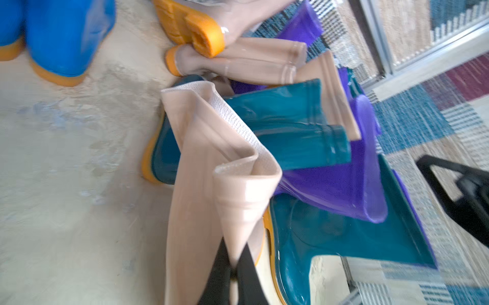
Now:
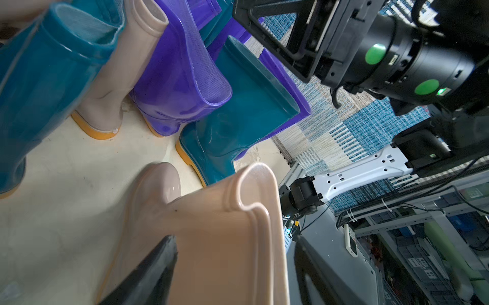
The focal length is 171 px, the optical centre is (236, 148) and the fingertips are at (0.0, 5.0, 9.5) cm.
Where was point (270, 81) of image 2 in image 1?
[411, 214]
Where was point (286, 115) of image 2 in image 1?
[416, 258]
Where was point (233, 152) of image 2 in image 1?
[323, 250]
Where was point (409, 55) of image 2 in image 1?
out of view
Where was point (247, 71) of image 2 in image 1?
[388, 192]
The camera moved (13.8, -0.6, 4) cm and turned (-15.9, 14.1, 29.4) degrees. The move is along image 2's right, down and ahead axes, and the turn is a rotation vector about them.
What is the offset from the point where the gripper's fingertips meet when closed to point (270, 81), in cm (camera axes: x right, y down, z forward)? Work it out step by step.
Match in image 1: (411, 214)
Lens distortion: small
Without the rotation = (411, 214) rotated by (15.9, -14.1, -29.4) degrees = (339, 92)
Parallax in x = 339 - 270 = 69 px
Pixels from centre = 339 - 236 = 103 px
Depth = (focal length × move right - pixels from centre × move ahead) / parallax = (171 × 13.8 - 103 × 4) / 69 = (2359.8 - 412) / 69 = 1947.8 / 69 = 28.2 cm
Right of the camera ≈ 5.6 cm
Down from the camera ≈ -10.3 cm
From the fingertips = (right, down, depth) - fingertips = (5.6, -10.3, 28.2) - (0.0, 5.0, 9.5) = (5.6, -15.3, 18.7) cm
Between the fingers? no
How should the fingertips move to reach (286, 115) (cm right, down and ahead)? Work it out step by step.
Match in image 1: (416, 258)
Lens distortion: small
Without the rotation = (416, 258) rotated by (15.9, -14.1, -29.4) degrees = (350, 122)
Parallax in x = 350 - 286 = 64 px
Pixels from centre = 350 - 236 = 114 px
Depth = (focal length × move right - pixels from centre × move ahead) / parallax = (171 × 13.8 - 114 × 4) / 64 = (2359.8 - 456) / 64 = 1903.8 / 64 = 29.7 cm
Right of the camera ≈ 8.6 cm
Down from the camera ≈ -5.3 cm
From the fingertips = (right, down, depth) - fingertips = (8.6, -5.3, 29.7) - (0.0, 5.0, 9.5) = (8.6, -10.3, 20.2) cm
Between the fingers? no
